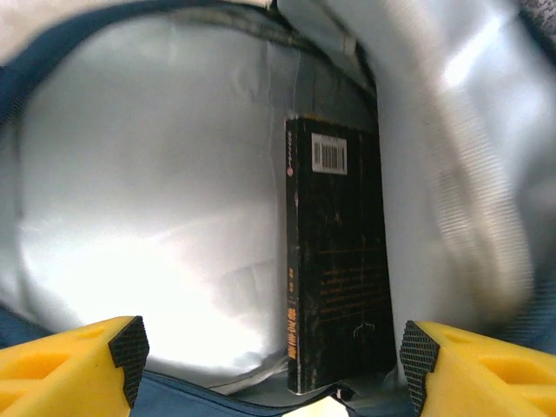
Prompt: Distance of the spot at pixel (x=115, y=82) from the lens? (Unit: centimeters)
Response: Maybe 27.7 centimetres.

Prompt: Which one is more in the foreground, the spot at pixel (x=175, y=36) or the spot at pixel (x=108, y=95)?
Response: the spot at pixel (x=108, y=95)

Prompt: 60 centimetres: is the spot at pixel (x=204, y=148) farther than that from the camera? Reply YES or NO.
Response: NO.

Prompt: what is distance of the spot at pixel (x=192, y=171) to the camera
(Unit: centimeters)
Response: 30.1 centimetres or so.

